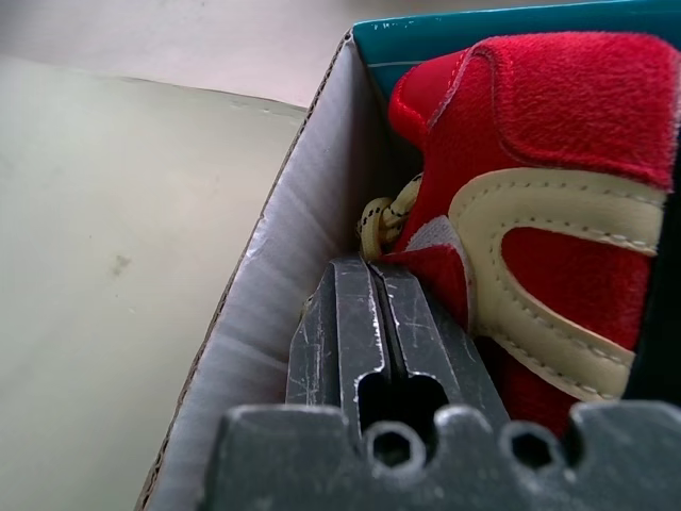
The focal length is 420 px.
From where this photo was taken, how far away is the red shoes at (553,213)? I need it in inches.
2.7 inches
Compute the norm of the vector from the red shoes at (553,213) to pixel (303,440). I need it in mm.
52 millimeters
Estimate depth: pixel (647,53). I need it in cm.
6.2 centimeters
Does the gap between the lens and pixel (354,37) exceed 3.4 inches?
Yes
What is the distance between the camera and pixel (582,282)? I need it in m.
0.066 meters
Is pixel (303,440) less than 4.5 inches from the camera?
Yes
